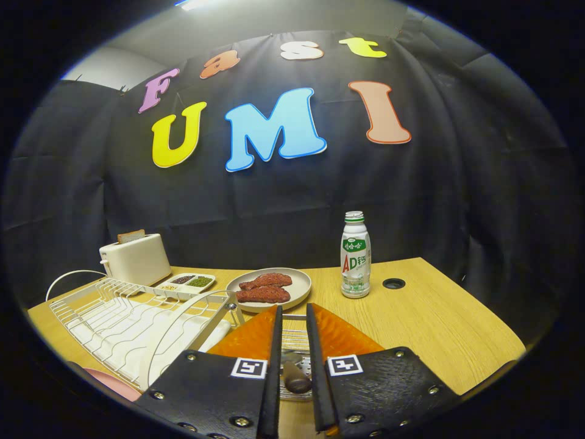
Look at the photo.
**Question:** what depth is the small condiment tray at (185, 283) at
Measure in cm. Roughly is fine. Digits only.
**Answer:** 48

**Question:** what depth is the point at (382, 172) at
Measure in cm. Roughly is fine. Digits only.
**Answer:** 55

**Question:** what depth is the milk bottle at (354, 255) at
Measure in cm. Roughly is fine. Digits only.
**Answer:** 36

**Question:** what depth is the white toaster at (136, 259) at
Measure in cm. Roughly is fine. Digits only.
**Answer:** 43

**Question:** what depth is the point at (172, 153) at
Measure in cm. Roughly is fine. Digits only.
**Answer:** 66

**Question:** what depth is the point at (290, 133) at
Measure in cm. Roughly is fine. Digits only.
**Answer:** 58

